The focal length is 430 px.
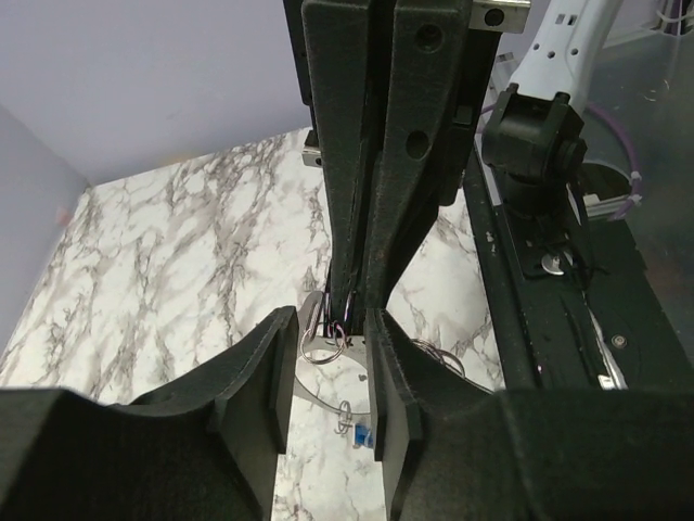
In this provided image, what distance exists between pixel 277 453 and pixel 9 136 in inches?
34.03

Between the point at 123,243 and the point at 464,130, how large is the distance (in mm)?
681

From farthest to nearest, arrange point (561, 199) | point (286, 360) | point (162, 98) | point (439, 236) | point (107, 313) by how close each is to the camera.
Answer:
point (162, 98) > point (107, 313) > point (439, 236) > point (561, 199) > point (286, 360)

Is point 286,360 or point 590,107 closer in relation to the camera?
point 286,360

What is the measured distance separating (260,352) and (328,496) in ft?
1.135

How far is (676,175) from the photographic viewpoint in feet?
1.515

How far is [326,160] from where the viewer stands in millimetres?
150

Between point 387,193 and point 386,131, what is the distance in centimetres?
2.1

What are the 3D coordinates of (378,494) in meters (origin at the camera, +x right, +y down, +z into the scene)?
(0.025, 0.205, 0.379)

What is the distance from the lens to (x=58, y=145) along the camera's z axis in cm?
78.9

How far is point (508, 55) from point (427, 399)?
724mm

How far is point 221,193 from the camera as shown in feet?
2.272

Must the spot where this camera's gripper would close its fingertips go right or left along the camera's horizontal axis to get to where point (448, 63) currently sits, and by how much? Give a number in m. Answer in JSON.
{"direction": "right", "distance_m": 0.036}

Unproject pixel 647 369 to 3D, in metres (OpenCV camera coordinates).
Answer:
(0.260, 0.091, 0.368)

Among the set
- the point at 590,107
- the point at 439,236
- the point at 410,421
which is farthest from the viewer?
the point at 590,107

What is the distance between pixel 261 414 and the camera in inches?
4.03

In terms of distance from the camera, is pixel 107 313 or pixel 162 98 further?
pixel 162 98

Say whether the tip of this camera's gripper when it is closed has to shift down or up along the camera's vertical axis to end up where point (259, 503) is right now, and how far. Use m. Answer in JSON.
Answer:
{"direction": "down", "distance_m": 0.038}

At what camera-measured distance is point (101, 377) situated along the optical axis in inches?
21.78

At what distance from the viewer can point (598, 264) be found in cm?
43.4

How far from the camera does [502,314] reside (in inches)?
17.48

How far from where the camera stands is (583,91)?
0.371m

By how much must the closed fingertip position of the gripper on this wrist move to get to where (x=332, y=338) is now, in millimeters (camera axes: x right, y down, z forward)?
(0, 10, 18)

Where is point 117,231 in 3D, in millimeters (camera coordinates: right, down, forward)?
(-401, -58, 726)

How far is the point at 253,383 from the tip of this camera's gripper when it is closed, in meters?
0.059

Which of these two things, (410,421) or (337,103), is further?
(337,103)

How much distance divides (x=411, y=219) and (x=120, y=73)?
0.716m
